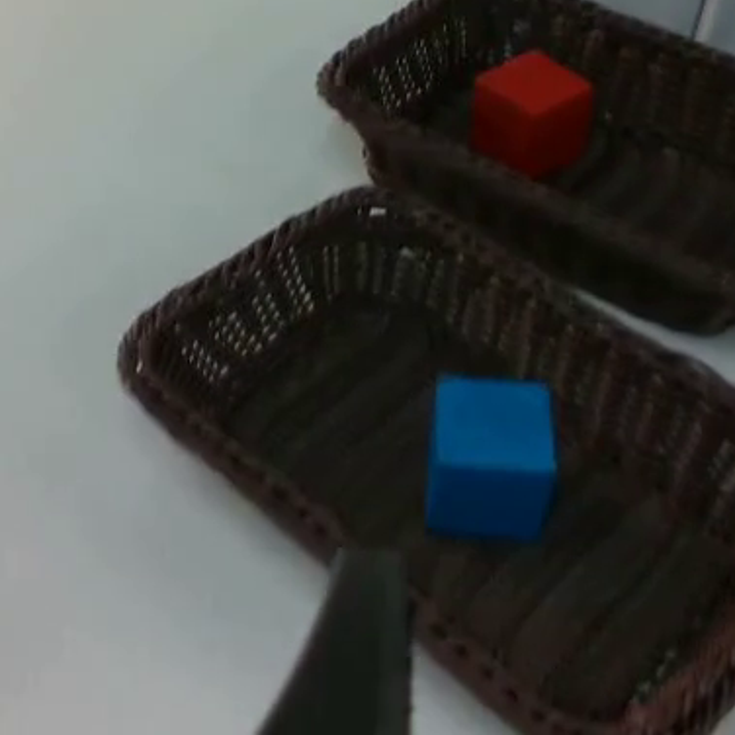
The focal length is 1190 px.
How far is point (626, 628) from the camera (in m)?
0.492
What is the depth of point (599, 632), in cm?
49.0
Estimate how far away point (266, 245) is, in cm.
58.1
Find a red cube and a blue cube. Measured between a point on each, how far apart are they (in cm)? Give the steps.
Red cube: at (532, 104), depth ≈ 66.6 cm
Blue cube: at (493, 440), depth ≈ 49.7 cm
Gap across the image ≈ 17.4 cm
Depth gap = 66.6 - 49.7 = 16.9 cm
Total distance = √(gap across the image² + depth gap²) = √(17.4² + 16.9²) = 24.3 cm
